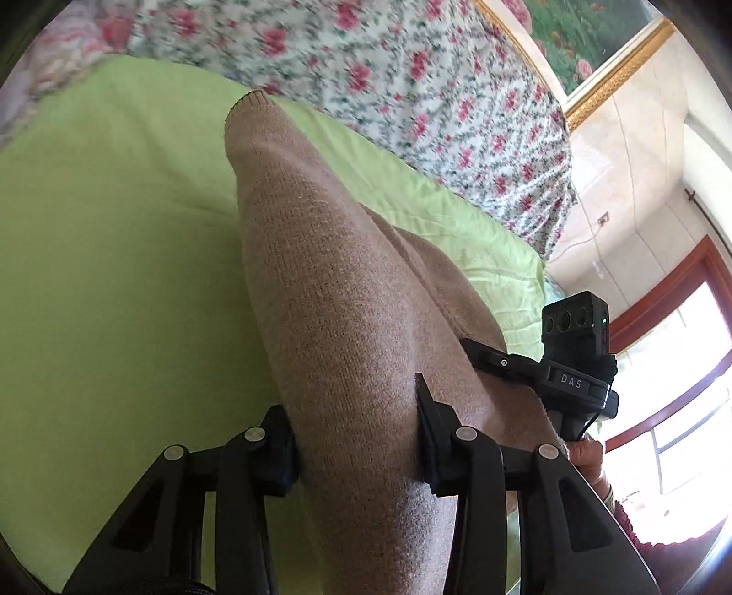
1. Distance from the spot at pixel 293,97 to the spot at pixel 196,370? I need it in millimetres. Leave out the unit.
404
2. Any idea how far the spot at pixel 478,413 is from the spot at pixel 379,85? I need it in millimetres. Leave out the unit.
456
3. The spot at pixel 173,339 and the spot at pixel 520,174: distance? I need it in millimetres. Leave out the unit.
772
